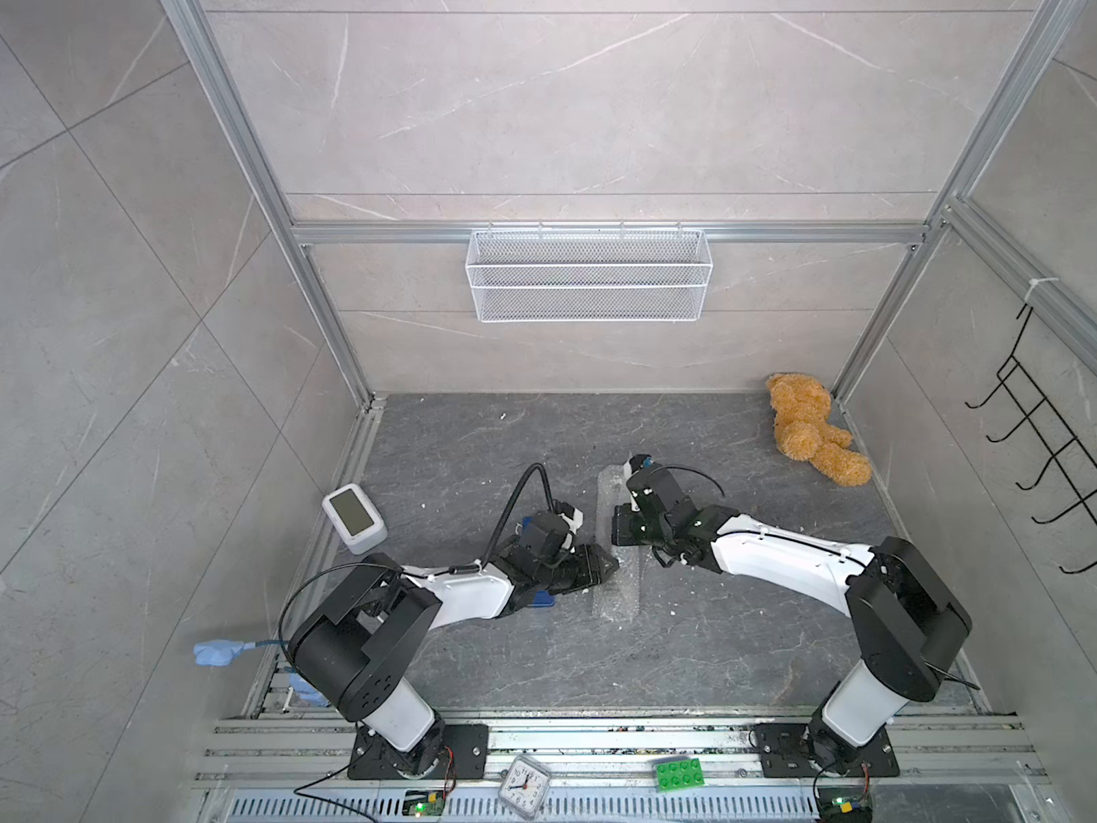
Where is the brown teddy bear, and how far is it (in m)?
(801, 403), 1.103 m
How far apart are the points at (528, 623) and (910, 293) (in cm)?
100.0
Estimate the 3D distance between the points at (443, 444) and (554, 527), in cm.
51.2
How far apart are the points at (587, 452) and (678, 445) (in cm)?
20.6
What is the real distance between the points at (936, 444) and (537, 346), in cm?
84.0
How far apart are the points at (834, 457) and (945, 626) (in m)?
0.58
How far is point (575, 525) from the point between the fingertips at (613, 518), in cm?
7.9
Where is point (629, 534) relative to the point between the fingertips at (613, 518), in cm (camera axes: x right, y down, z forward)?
1.7, 0.9, -10.0
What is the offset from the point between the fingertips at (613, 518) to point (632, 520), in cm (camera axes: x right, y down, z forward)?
2.2, -1.4, -10.7
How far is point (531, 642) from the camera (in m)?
0.86
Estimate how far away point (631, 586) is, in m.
0.87
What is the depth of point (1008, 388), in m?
0.79
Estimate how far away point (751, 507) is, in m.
1.03
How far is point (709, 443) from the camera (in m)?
1.14
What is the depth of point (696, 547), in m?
0.65
